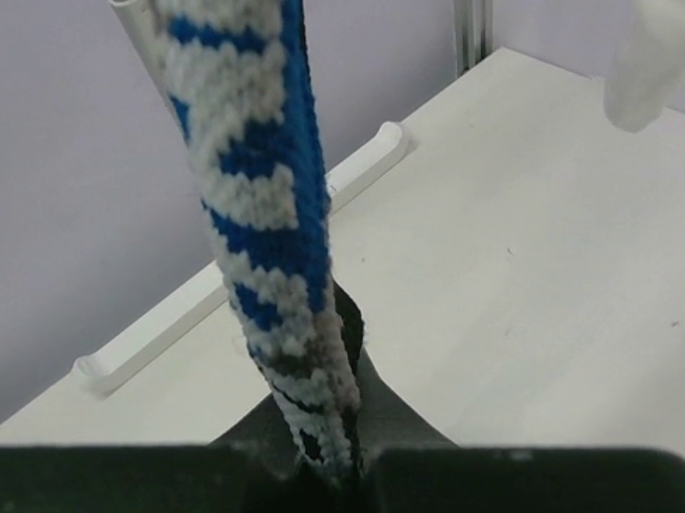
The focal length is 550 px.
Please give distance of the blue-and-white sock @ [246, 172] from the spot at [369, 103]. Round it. Straight line: 0.57 metres.
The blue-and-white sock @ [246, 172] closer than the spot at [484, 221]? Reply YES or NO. YES.
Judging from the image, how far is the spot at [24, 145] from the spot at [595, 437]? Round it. About 0.44 metres apart.
